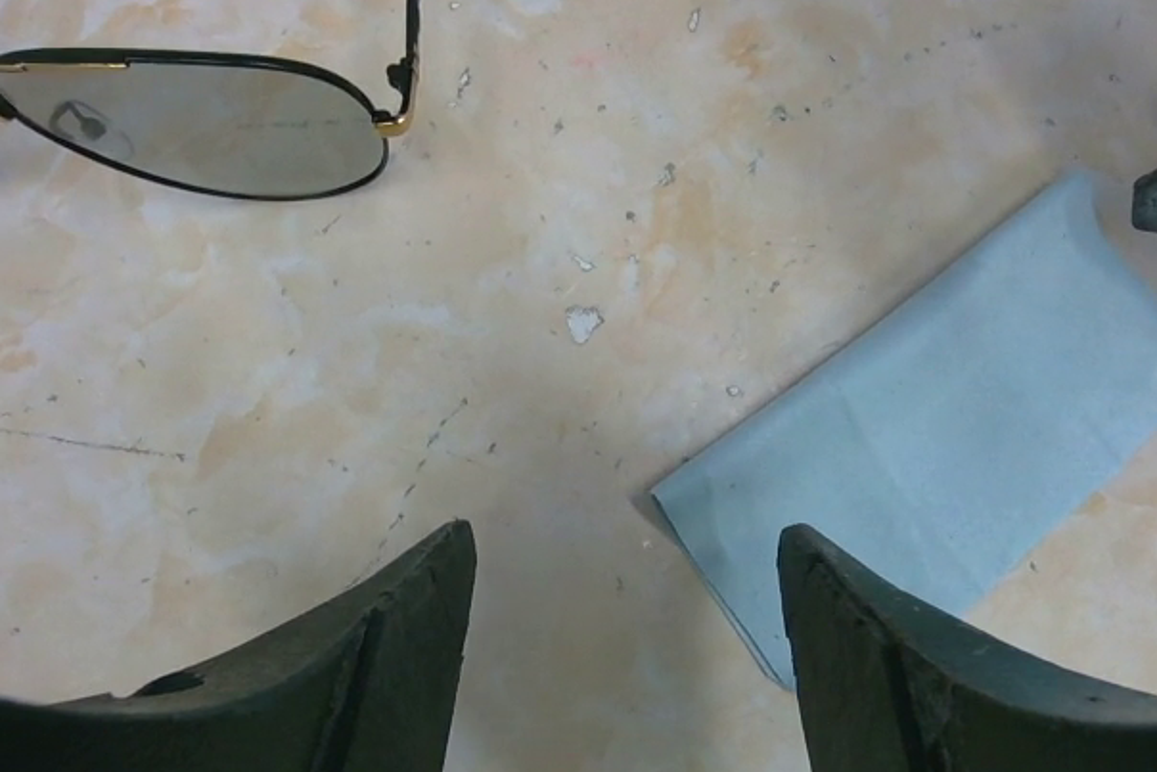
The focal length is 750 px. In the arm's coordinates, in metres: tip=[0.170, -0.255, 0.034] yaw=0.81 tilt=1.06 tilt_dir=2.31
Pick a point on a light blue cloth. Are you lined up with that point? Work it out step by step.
Light blue cloth: at (954, 431)
Going straight down, the gripper lands at: (616, 549)
Offset right in the image ≈ 0.083 m
Offset up in the image ≈ 0.028 m
Image right, in the arm's axes = (cos(yaw), sin(yaw)) = (cos(0.81), sin(0.81)) = (0.689, 0.724)
Image up, in the arm's axes = (-sin(yaw), cos(yaw)) = (-0.724, 0.689)
Move = offset right * image right + offset up * image up = 0.083 * (0.689, 0.724) + 0.028 * (-0.724, 0.689) = (0.037, 0.079) m
New position = tip + move = (0.170, -0.255) + (0.037, 0.079) = (0.207, -0.176) m
Distance to move = sqrt(0.037^2 + 0.079^2) = 0.087 m
Lined up (within 0.02 m)? 0.087 >= 0.02, so no
